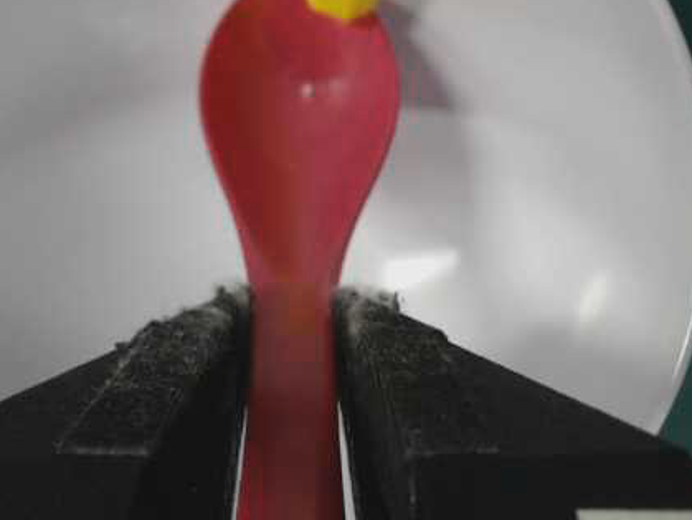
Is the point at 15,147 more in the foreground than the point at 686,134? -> no
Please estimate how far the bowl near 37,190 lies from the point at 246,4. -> 6.2 cm
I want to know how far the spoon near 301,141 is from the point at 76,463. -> 10.4 cm
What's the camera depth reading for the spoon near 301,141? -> 18.0 cm
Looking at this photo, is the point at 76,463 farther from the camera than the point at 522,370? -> no
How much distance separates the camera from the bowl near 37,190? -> 22.3 cm
